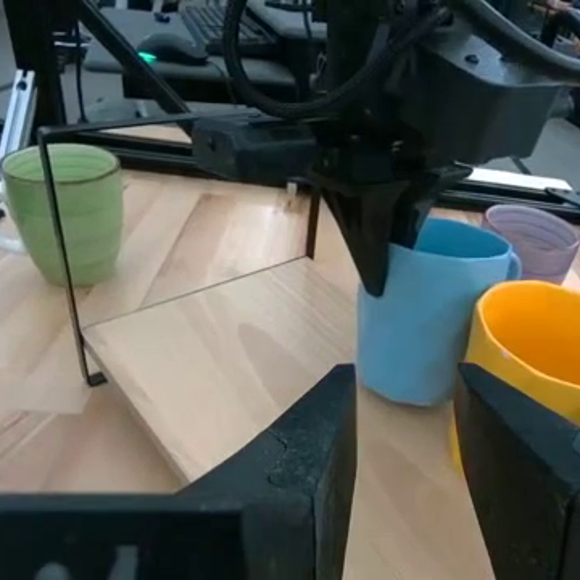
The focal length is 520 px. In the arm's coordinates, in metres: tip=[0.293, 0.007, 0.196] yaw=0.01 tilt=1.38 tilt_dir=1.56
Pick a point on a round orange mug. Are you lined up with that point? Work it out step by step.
Round orange mug: at (559, 363)
Going straight down, the gripper lands: below the picture
Offset right in the picture ≈ 0.116 m
Offset up in the picture ≈ 0.149 m
Picture right, in the arm's axes = (cos(yaw), sin(yaw)) = (cos(0.01), sin(0.01)) = (1.000, 0.010)
Picture up, in the arm's axes = (-sin(yaw), cos(yaw)) = (-0.010, 1.000)
Move = offset right × picture right + offset up × picture up = 0.116 × (1.000, 0.010) + 0.149 × (-0.010, 1.000) = (0.115, 0.150) m
New position = tip + move = (0.293, 0.007) + (0.115, 0.150) = (0.408, 0.157) m
Distance to move = √(0.115² + 0.150²) = 0.189 m
Lined up (within 0.02 m)? 0.189 ≥ 0.02, so no
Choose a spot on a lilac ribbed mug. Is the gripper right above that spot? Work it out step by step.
Lilac ribbed mug: at (535, 242)
Going straight down, the gripper lands: below the picture
Offset right in the picture ≈ 0.156 m
Offset up in the picture ≈ 0.330 m
Picture right, in the arm's axes = (cos(yaw), sin(yaw)) = (cos(0.01), sin(0.01)) = (1.000, 0.010)
Picture up, in the arm's axes = (-sin(yaw), cos(yaw)) = (-0.010, 1.000)
Move = offset right × picture right + offset up × picture up = 0.156 × (1.000, 0.010) + 0.330 × (-0.010, 1.000) = (0.153, 0.332) m
New position = tip + move = (0.293, 0.007) + (0.153, 0.332) = (0.446, 0.339) m
Distance to move = √(0.153² + 0.332²) = 0.366 m
Lined up (within 0.02 m)? 0.366 ≥ 0.02, so no
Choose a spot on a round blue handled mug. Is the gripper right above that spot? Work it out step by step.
Round blue handled mug: at (422, 314)
Going straight down, the gripper lands: below the picture
Offset right in the picture ≈ 0.035 m
Offset up in the picture ≈ 0.159 m
Picture right, in the arm's axes = (cos(yaw), sin(yaw)) = (cos(0.01), sin(0.01)) = (1.000, 0.010)
Picture up, in the arm's axes = (-sin(yaw), cos(yaw)) = (-0.010, 1.000)
Move = offset right × picture right + offset up × picture up = 0.035 × (1.000, 0.010) + 0.159 × (-0.010, 1.000) = (0.033, 0.159) m
New position = tip + move = (0.293, 0.007) + (0.033, 0.159) = (0.326, 0.166) m
Distance to move = √(0.033² + 0.159²) = 0.162 m
Lined up (within 0.02 m)? 0.162 ≥ 0.02, so no
